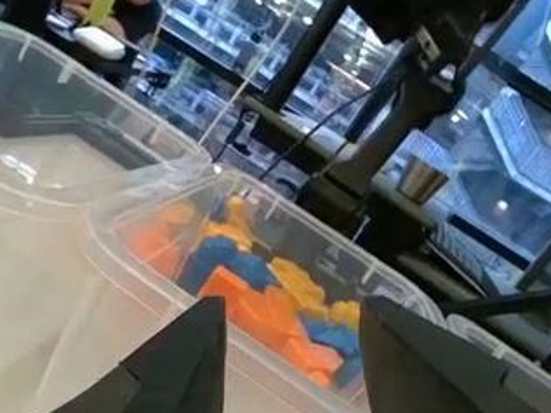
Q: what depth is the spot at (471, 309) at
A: about 78.8 cm
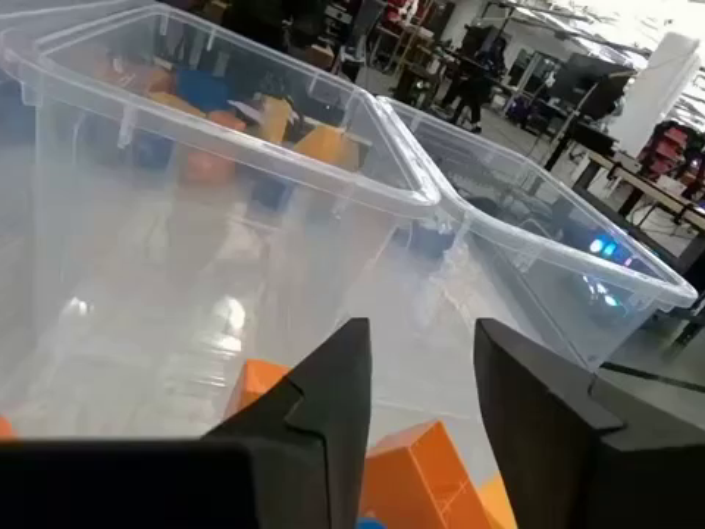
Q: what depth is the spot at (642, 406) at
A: about 6.4 cm
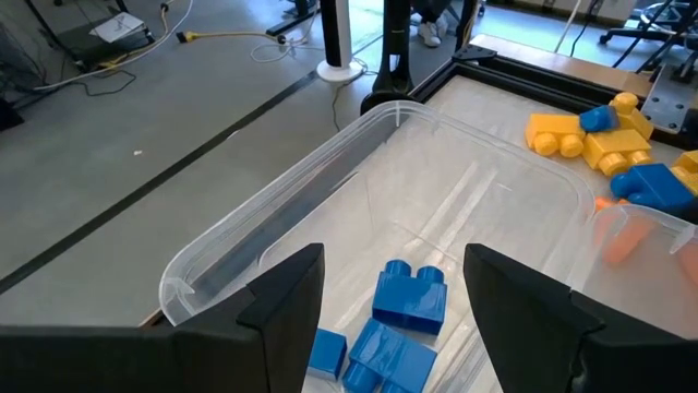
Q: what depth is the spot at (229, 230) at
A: about 24.3 cm
